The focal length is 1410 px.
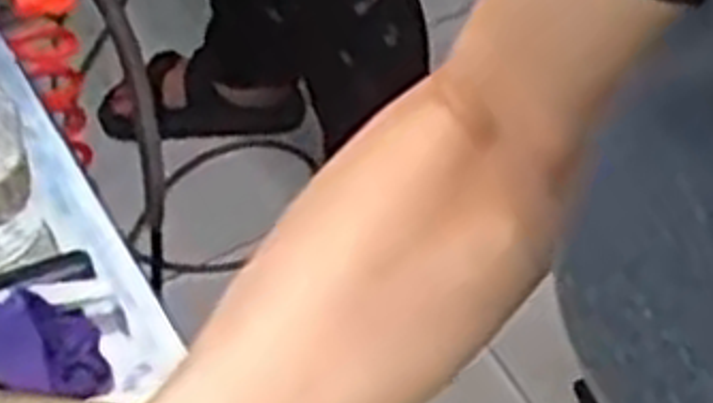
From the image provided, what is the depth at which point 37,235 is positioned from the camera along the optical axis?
29.70 inches

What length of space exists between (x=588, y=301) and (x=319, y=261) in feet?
0.448

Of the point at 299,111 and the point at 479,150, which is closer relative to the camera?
the point at 479,150

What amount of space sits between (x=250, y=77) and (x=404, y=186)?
148.7 cm

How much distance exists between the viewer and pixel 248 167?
1778 millimetres

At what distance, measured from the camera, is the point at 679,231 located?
27.0 centimetres

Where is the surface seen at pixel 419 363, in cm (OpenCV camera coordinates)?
(1.9, 4.9, 42.5)

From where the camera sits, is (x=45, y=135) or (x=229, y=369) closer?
(x=229, y=369)

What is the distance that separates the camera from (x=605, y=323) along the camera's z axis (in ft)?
0.951

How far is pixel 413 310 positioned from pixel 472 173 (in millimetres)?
45

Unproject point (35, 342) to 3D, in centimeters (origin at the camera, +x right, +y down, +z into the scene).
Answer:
(-15.4, 6.7, 66.7)

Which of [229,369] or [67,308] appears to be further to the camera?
[67,308]

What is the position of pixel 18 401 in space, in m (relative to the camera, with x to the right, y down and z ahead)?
(-0.161, 0.096, 0.662)

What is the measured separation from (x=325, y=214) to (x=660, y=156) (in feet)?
0.543

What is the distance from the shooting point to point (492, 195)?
1.409 ft

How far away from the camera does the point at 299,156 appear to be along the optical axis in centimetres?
181.4

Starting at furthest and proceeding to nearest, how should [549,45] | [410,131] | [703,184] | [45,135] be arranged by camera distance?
1. [45,135]
2. [410,131]
3. [549,45]
4. [703,184]

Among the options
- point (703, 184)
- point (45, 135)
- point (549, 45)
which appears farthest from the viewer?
point (45, 135)

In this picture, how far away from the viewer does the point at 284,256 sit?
42.2 centimetres

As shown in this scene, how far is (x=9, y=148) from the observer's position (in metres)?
0.718

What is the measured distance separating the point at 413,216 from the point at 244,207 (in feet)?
4.375

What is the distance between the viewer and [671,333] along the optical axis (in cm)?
27.3

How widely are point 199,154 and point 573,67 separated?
4.931 feet
